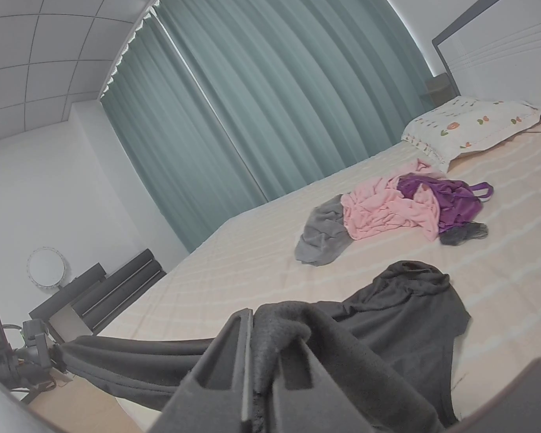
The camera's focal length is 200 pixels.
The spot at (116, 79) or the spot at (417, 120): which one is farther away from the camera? The spot at (116, 79).
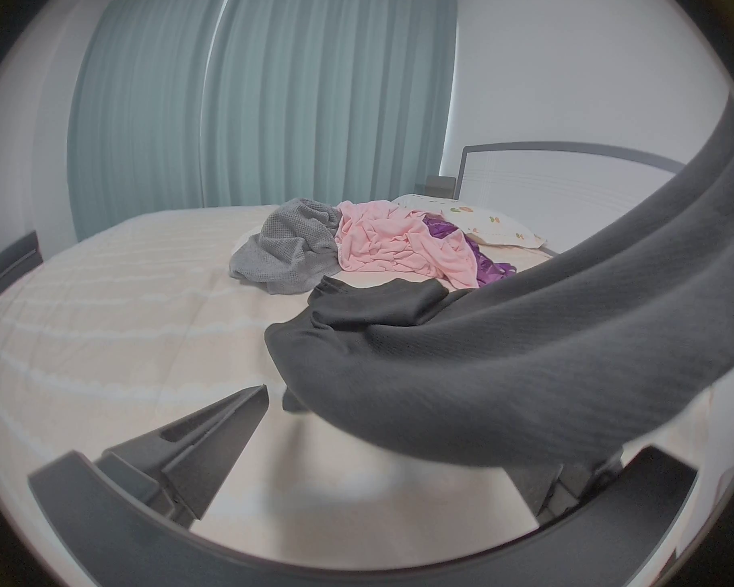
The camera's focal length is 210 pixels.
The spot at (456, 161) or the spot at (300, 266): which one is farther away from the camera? The spot at (456, 161).
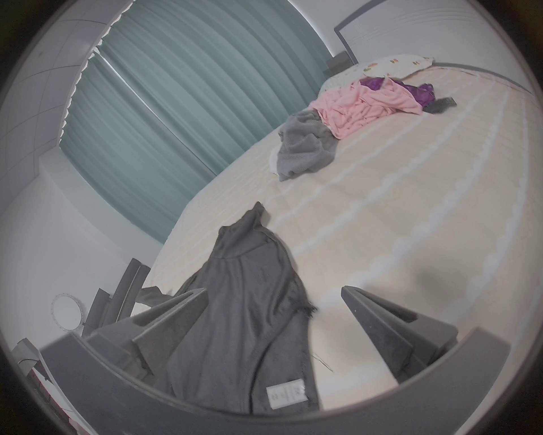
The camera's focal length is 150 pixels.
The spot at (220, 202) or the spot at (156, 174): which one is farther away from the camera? The spot at (156, 174).
